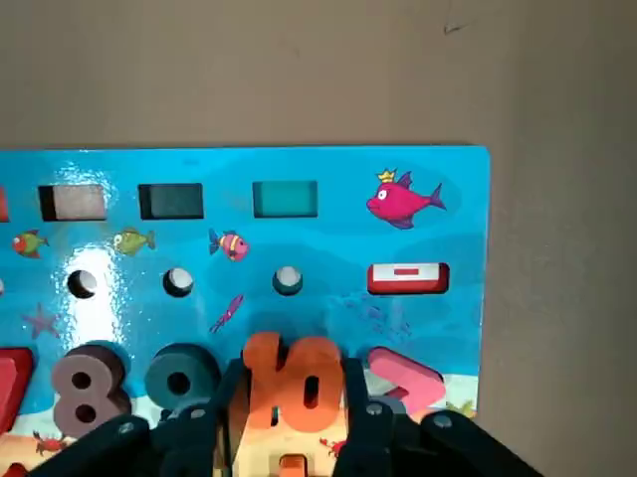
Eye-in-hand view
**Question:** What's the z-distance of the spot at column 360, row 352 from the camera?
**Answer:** 164 millimeters.

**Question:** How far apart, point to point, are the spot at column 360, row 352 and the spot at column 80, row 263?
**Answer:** 121 millimeters.

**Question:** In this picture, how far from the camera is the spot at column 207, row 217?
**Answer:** 154 millimeters.

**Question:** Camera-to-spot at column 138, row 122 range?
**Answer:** 150 millimeters.

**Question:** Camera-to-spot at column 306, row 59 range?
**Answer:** 148 millimeters.

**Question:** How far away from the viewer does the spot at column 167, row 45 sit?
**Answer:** 146 millimeters.

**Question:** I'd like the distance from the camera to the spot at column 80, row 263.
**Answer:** 156 millimeters.

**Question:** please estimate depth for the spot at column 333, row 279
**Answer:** 159 millimeters.

